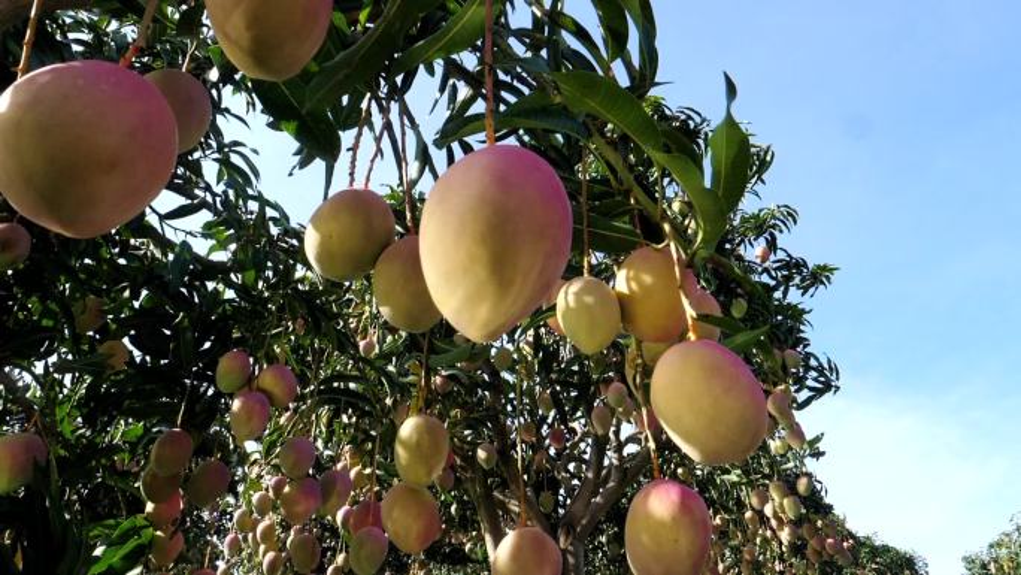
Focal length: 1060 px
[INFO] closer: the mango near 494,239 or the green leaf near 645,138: the mango
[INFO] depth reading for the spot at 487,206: 62.4 cm
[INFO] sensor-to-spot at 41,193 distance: 58.5 cm
